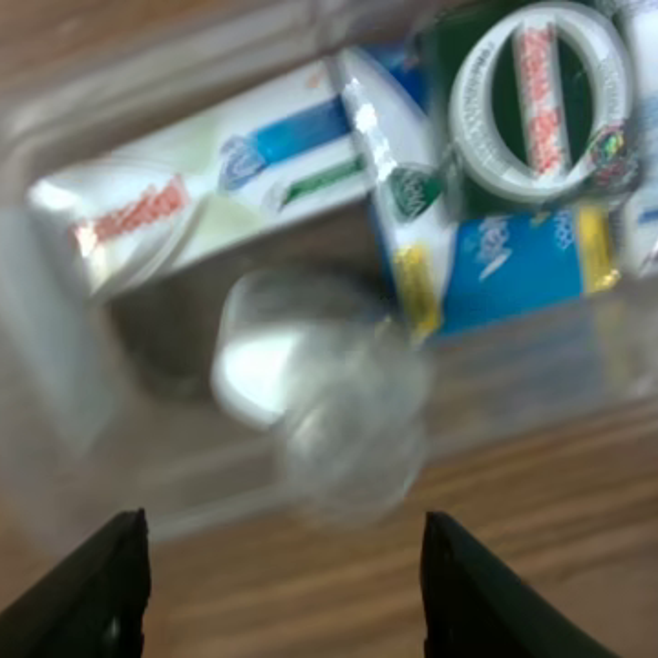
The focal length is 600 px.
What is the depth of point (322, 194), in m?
0.22
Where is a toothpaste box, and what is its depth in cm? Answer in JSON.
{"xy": [253, 165], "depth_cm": 21.7}
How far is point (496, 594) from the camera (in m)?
0.07
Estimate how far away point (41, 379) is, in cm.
27.0
